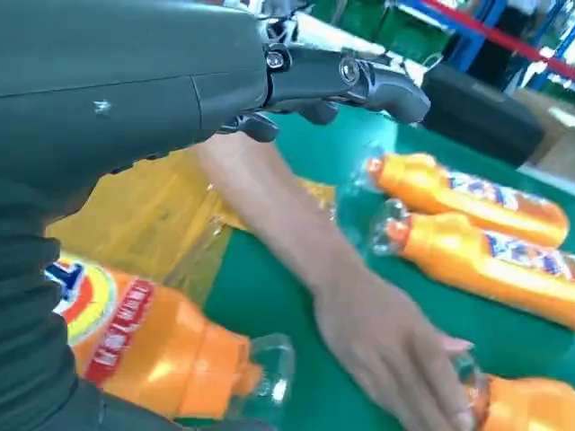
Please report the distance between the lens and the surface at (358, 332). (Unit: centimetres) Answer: about 28.1 cm
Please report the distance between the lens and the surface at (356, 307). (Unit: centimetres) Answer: about 28.9 cm
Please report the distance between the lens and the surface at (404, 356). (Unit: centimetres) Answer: about 26.2 cm
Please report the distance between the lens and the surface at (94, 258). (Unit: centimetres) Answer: about 30.8 cm
